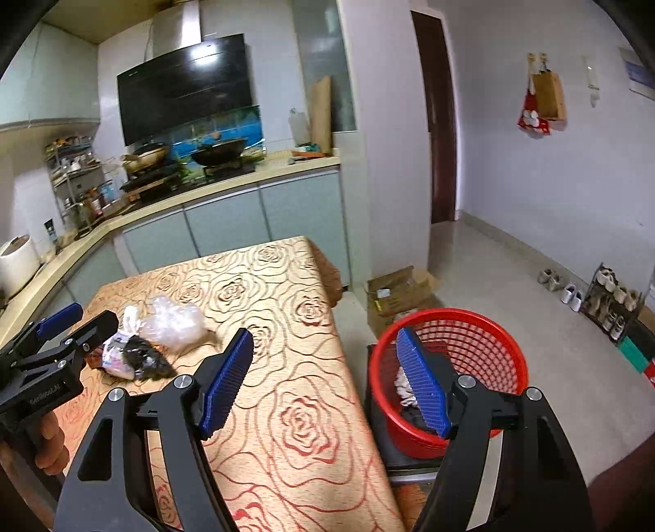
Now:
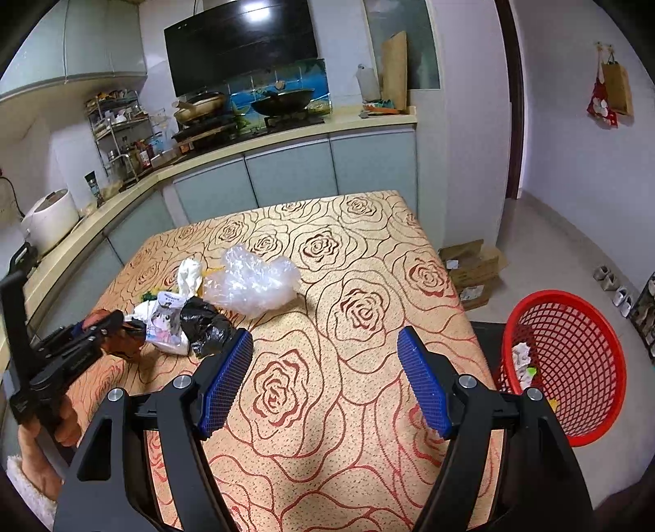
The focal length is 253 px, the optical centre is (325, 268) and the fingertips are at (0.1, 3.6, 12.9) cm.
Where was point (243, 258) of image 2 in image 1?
[165, 305]
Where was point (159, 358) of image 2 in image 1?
[114, 383]
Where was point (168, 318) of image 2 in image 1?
[120, 350]
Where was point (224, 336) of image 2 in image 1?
[155, 363]
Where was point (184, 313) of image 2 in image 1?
[127, 347]
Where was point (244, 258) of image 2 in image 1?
[166, 305]
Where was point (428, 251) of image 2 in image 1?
[316, 288]
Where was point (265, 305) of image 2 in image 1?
[183, 340]
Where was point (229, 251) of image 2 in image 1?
[157, 299]
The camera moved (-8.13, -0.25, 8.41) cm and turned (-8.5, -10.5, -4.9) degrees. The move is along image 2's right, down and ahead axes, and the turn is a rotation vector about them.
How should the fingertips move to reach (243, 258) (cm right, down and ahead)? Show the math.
In image 1: (165, 305)
Lens distortion: too large to triangulate
Depth ≈ 26.3 cm
Right of the camera ≈ -8.8 cm
Down from the camera ≈ -1.1 cm
Offset = (right, down, depth) − fingertips = (-8.8, -1.1, 26.3) − (0.1, 3.6, 12.9) = (-8.9, -4.7, 13.4) cm
If I closed now, would that point be between the fingertips? no
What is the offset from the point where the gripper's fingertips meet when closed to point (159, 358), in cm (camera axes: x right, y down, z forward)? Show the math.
In image 1: (114, 383)
Lens distortion: too large to triangulate
Depth ≈ 25.1 cm
Right of the camera ≈ -20.8 cm
Down from the camera ≈ 11.2 cm
Offset = (right, down, depth) − fingertips = (-20.8, 11.2, 25.1) − (0.1, 3.6, 12.9) = (-20.9, 7.6, 12.2) cm
If I closed now, would that point be between the fingertips? no
